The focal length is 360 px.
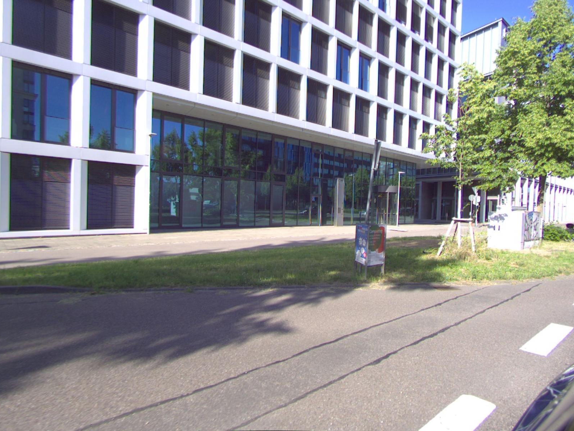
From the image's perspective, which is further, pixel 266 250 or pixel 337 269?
pixel 266 250

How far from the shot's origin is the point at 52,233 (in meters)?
14.1

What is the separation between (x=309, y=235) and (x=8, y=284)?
15.1 metres

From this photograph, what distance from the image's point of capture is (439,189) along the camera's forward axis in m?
64.9

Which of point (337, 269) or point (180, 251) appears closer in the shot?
point (337, 269)

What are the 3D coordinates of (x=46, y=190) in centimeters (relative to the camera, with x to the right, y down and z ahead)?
(-980, -98, 1408)

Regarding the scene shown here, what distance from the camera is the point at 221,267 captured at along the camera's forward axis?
9039 millimetres

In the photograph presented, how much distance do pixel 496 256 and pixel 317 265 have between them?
5617 millimetres

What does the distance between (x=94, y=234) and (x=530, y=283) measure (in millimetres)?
15459

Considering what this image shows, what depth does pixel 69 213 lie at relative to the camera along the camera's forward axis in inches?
579

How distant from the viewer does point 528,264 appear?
10173mm

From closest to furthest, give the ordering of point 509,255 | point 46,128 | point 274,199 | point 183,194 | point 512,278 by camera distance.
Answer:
point 512,278
point 509,255
point 46,128
point 183,194
point 274,199

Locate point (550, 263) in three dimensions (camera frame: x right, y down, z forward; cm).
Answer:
(711, 124, 994)

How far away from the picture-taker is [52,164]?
46.7 ft

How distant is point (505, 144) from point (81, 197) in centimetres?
2138

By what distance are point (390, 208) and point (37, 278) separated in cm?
3076

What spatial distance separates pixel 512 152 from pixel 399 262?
1358cm

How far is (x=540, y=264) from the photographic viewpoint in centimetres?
963

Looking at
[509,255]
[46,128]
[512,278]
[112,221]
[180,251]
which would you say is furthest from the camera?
[112,221]

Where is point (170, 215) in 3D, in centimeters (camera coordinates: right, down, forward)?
(-1206, -1, 3623)

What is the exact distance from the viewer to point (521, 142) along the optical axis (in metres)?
18.9

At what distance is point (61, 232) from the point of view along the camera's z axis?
46.9 ft

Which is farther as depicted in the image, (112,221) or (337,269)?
(112,221)
